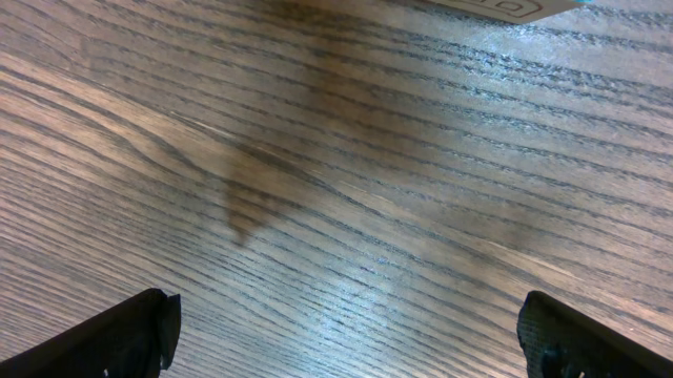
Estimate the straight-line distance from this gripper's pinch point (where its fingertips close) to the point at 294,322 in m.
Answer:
0.04

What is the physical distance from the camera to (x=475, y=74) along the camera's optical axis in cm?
9.5

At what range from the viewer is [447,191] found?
107 mm

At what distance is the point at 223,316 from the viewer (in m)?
0.13

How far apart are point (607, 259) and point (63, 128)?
0.18m

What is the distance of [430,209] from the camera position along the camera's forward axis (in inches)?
4.31

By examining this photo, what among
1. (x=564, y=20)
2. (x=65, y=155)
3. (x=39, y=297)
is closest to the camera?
(x=564, y=20)

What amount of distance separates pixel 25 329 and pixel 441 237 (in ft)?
0.58

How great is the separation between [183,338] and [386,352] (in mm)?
82

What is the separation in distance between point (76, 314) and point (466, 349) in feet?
0.52

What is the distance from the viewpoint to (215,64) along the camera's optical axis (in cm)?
10.2

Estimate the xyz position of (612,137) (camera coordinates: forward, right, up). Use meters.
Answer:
(0.097, 0.079, 0.015)

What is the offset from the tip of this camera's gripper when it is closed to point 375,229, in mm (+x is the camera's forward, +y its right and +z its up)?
(19, 14, 21)

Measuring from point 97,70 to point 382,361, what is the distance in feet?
0.47

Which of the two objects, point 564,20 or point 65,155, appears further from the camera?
point 65,155

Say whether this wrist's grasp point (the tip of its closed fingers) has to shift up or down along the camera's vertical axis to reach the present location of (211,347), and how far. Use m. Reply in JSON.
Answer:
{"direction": "down", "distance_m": 0.030}

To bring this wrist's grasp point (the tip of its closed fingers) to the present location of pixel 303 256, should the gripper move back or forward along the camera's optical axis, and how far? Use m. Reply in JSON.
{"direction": "forward", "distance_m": 0.025}

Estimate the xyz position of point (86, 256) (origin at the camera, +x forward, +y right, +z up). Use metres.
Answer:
(0.130, -0.097, -0.026)

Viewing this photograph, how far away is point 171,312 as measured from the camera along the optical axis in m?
0.09

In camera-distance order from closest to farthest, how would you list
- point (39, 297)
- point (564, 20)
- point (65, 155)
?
point (564, 20)
point (65, 155)
point (39, 297)

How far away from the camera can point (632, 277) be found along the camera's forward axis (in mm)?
110

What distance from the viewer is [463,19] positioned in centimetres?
9.1

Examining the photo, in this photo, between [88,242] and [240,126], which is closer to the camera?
[240,126]

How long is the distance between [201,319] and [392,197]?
9.0 centimetres

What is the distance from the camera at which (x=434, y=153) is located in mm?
104

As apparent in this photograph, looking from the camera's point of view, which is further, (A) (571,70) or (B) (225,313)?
(B) (225,313)

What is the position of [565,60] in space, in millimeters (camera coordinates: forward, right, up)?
(92, 62, 35)
